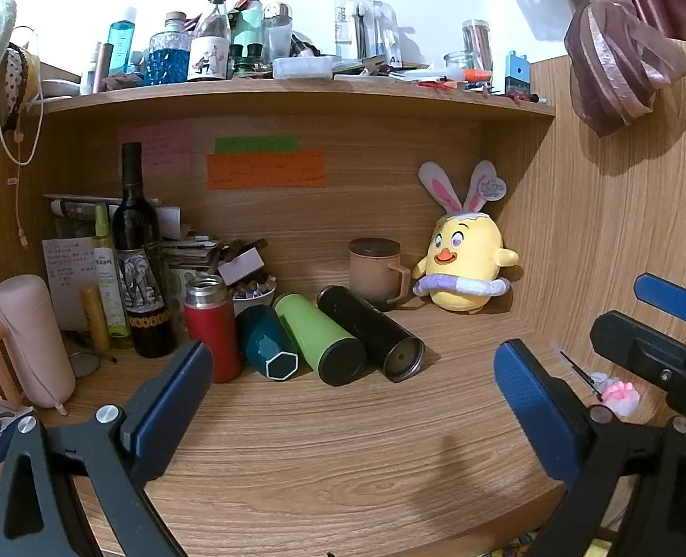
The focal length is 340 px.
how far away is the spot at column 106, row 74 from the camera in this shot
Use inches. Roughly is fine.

12 inches

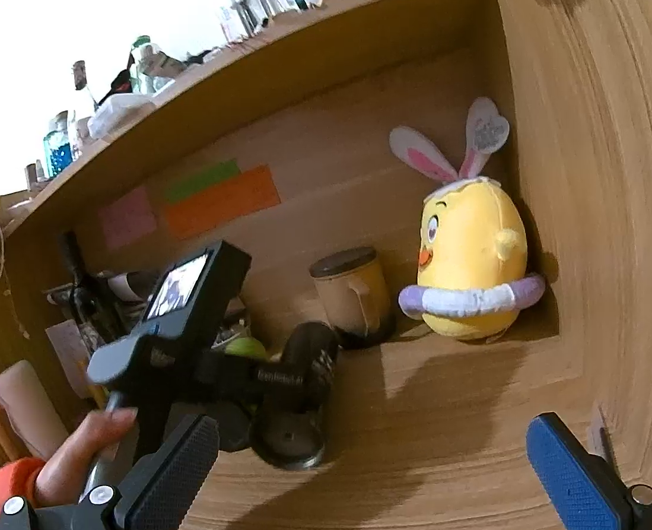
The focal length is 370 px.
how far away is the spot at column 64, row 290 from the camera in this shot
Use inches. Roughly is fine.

20 inches

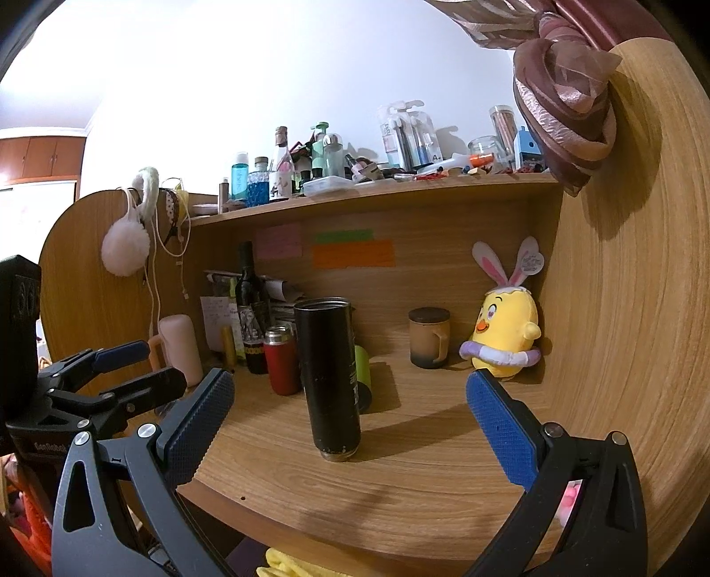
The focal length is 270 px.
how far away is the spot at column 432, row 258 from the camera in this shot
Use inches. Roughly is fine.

23 inches

